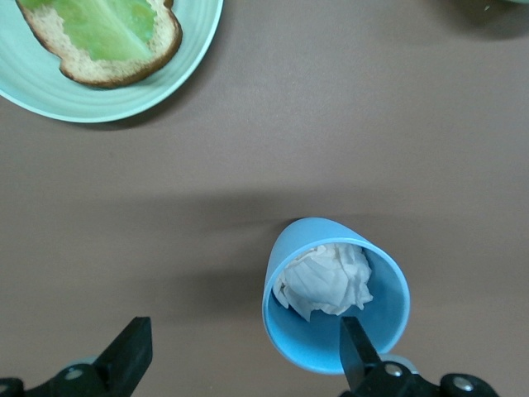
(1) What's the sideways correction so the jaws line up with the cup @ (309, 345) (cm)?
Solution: Right: 3.7 cm
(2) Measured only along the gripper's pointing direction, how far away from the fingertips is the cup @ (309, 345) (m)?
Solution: 0.031 m
